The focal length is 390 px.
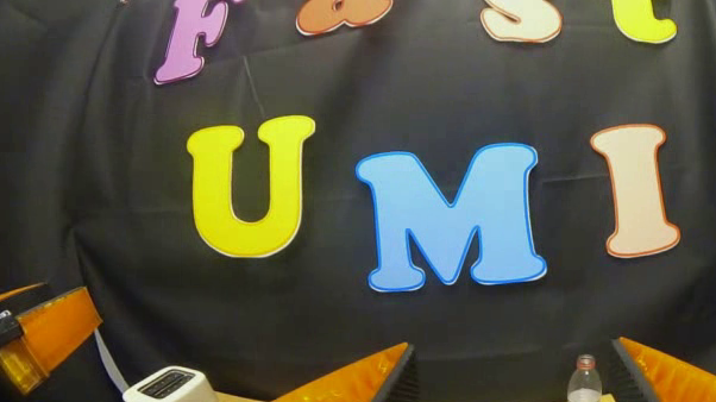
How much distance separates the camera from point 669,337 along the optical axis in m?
0.57

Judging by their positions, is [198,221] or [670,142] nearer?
[670,142]

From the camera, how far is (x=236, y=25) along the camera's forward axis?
0.84 m

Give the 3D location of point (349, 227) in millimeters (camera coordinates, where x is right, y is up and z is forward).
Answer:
(-19, -59, 761)

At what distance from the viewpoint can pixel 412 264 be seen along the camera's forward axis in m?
0.73

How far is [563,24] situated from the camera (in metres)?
0.67

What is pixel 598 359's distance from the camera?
2.014 ft

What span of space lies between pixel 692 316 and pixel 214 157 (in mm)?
1122

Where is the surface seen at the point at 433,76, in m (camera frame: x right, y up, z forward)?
(0.141, 0.288, 0.733)

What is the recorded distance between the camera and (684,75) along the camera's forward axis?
58.1 cm

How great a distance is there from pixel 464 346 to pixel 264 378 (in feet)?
1.58

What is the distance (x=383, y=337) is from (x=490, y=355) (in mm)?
222

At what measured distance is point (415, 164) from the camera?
2.410 ft

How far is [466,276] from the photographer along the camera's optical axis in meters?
0.70

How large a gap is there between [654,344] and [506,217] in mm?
474

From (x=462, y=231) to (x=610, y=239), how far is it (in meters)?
0.30

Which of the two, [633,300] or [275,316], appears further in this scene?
[275,316]

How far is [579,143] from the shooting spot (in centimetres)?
65.0

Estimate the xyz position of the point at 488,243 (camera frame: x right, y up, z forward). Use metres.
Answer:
(0.246, -0.093, 0.692)

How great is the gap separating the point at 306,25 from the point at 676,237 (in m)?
0.98
